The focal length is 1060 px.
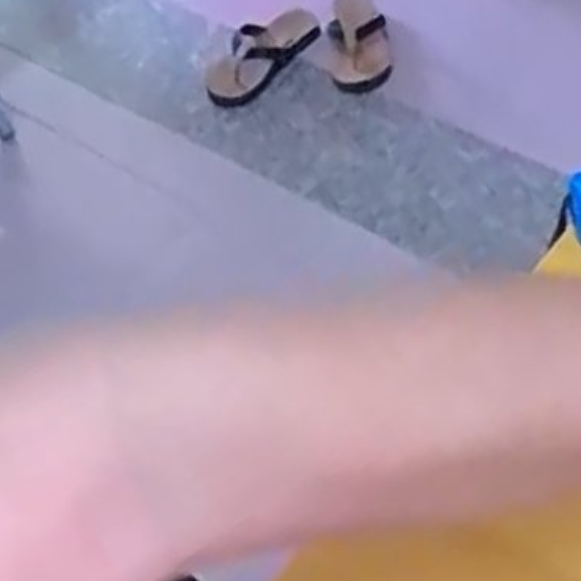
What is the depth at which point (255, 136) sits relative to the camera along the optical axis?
1510 millimetres

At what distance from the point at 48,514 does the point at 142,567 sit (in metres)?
0.033

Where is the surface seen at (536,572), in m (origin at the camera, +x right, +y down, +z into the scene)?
(0.119, 0.136, 0.507)

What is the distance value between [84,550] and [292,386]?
6.5 centimetres

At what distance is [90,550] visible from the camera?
26.4 cm

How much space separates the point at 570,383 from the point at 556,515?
25.3 cm

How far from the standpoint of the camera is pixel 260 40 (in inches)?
65.72

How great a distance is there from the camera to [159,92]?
5.425ft

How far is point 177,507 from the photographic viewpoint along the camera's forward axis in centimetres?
27.1

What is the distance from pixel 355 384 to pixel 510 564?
27.1 cm

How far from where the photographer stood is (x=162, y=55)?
67.70 inches

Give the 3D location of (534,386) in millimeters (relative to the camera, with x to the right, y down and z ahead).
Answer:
(67, 26, 288)

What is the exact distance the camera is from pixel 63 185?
1628 mm

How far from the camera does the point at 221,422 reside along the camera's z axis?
0.268m

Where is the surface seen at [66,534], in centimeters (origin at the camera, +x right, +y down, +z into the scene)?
(-5.4, 5.9, 26.0)

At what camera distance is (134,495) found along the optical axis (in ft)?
0.868
